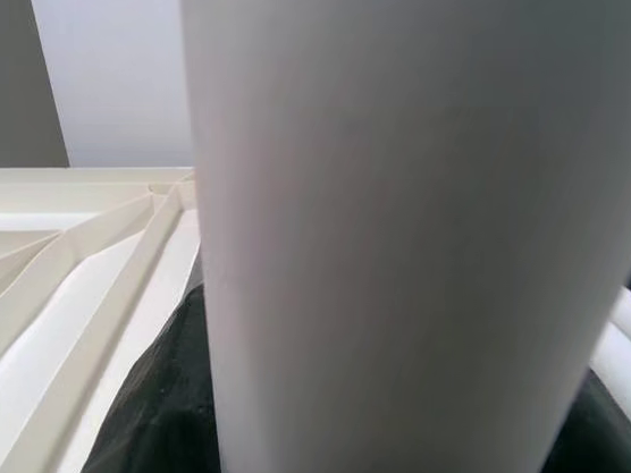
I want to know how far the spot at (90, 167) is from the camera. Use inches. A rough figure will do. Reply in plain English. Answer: The spot at (90, 167) lies at roughly 23 inches from the camera.
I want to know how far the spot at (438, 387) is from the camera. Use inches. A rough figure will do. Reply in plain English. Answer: The spot at (438, 387) lies at roughly 2 inches from the camera.
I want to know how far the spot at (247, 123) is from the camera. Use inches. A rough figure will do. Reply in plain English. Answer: The spot at (247, 123) lies at roughly 2 inches from the camera.
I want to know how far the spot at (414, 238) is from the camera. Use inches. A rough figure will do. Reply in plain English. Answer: The spot at (414, 238) lies at roughly 2 inches from the camera.
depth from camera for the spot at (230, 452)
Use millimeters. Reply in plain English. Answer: Relative to the camera, the spot at (230, 452) sits at a depth of 62 millimeters.
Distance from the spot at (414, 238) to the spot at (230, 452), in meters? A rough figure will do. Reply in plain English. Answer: The estimated distance from the spot at (414, 238) to the spot at (230, 452) is 0.04 meters.
